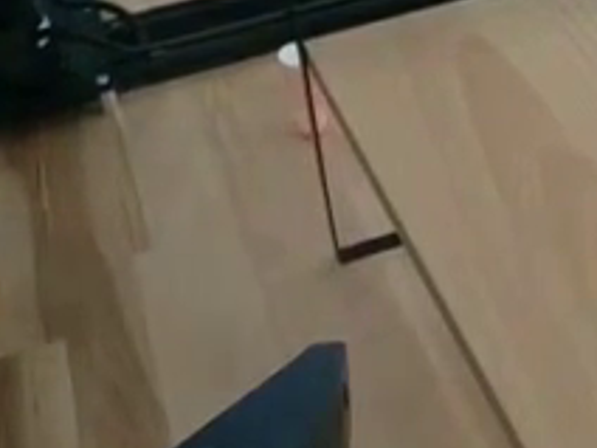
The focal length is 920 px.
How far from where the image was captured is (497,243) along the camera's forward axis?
12.60 inches

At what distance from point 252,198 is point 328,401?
1.622ft

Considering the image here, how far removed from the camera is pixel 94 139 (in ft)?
2.136

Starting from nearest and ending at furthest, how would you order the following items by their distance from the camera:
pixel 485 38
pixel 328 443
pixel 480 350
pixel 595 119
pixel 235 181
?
pixel 328 443, pixel 480 350, pixel 595 119, pixel 485 38, pixel 235 181

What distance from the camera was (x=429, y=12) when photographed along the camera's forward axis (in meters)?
0.435

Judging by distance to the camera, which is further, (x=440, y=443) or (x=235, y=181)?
(x=235, y=181)

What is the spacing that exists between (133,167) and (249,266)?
5.12 inches

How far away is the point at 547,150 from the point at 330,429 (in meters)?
0.283

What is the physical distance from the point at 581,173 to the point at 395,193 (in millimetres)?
72

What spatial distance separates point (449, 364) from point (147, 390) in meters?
0.156

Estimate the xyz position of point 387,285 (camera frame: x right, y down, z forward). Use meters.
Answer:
(0.051, 0.035, 0.510)

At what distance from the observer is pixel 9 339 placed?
1.737 feet

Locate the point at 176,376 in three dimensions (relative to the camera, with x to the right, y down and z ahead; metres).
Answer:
(-0.062, 0.079, 0.490)

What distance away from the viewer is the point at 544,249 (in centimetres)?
31.5

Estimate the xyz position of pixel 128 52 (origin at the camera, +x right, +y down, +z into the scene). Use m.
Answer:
(-0.120, -0.125, 0.687)

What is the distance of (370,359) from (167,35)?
34.9 cm

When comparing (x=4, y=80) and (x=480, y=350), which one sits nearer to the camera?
(x=480, y=350)

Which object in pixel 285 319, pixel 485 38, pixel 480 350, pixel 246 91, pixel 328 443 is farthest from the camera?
pixel 246 91

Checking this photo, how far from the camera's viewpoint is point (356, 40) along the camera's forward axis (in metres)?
0.428

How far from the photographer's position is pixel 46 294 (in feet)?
1.805

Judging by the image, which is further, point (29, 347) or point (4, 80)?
point (4, 80)

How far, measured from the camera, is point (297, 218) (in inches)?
22.11

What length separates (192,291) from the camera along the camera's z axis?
533mm
